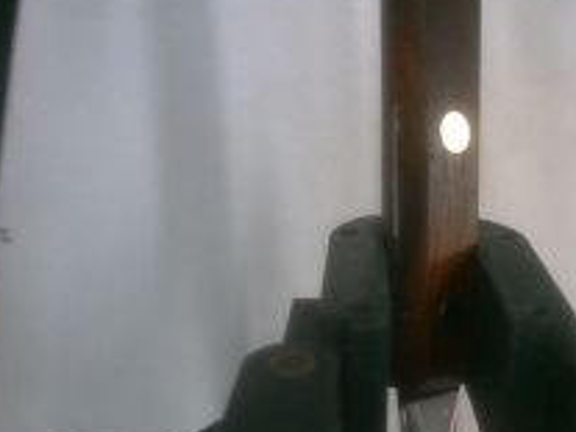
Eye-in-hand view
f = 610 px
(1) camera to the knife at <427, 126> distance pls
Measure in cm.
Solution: 7.5
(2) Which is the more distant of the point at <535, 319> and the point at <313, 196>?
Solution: point at <313, 196>
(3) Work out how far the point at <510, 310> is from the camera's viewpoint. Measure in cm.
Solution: 6.9
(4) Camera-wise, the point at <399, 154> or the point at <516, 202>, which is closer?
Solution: point at <399, 154>
